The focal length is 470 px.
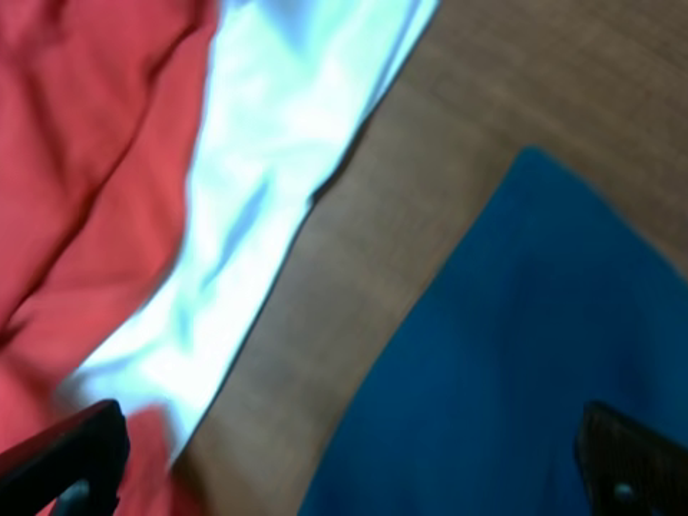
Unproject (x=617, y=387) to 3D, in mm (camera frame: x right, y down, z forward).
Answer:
(112, 53, 187)

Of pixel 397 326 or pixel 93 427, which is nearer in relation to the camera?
pixel 93 427

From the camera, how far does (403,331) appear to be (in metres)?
0.19

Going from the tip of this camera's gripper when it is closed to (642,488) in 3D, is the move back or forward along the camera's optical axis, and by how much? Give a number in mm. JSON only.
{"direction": "back", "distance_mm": 22}

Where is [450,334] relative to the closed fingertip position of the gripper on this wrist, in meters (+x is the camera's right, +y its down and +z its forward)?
(0.043, -0.002, 0.096)

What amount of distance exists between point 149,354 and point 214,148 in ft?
0.29

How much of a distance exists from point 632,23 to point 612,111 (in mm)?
39

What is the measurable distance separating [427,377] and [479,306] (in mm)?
36

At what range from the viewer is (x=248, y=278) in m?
0.19

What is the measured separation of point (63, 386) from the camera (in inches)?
7.21

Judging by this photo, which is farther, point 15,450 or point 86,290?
point 86,290

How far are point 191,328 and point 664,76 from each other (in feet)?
0.74

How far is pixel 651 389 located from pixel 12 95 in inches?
11.10

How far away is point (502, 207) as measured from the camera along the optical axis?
0.635ft

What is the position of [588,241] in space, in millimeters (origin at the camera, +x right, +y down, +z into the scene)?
(102, -7, 191)

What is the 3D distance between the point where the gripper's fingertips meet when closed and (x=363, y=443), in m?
0.10

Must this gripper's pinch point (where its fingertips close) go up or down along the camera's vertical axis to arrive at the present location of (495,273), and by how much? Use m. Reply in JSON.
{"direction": "up", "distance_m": 0.028}

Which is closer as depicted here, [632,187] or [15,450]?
[15,450]

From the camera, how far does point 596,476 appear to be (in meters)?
0.09

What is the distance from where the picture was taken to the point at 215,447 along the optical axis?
7.67 inches

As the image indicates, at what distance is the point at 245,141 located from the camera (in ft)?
0.62

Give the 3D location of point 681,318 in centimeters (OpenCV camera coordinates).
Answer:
(14.0, 2.5, 18.8)

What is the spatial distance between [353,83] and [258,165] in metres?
0.05

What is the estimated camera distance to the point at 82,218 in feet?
0.61

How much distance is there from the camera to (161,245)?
186 millimetres
